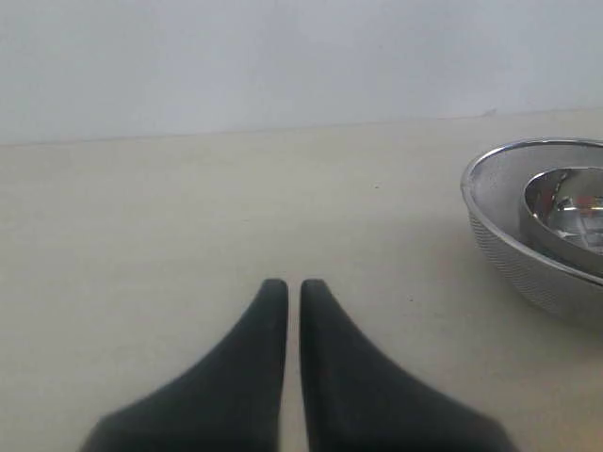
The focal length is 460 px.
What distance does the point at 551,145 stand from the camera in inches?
16.52

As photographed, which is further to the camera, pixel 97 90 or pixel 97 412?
pixel 97 90

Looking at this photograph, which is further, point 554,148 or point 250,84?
point 250,84

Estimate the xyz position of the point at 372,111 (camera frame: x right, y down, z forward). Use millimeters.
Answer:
(108, -139, 690)

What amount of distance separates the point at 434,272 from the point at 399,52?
0.358 m

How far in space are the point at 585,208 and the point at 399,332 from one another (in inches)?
7.96

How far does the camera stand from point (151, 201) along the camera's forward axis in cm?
51.6

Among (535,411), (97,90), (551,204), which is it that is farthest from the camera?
(97,90)

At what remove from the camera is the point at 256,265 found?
1.372ft

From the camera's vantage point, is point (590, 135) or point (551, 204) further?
point (590, 135)

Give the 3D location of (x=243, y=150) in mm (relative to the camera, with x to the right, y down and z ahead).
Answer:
(-76, -74, 626)

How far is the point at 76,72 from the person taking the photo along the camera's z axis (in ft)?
1.986

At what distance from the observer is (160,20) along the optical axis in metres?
0.580

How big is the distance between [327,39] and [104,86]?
302mm

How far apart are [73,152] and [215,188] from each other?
0.232m

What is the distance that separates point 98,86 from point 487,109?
0.559m

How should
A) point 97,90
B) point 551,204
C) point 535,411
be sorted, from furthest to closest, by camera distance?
point 97,90 > point 551,204 > point 535,411

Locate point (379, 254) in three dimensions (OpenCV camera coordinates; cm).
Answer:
(7.3, 4.6, 42.8)

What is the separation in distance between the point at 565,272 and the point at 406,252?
153 mm

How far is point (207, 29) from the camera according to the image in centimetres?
59.3

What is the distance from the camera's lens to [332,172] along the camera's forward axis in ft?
1.877

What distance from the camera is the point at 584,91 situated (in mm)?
710

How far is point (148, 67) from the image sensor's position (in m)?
0.611
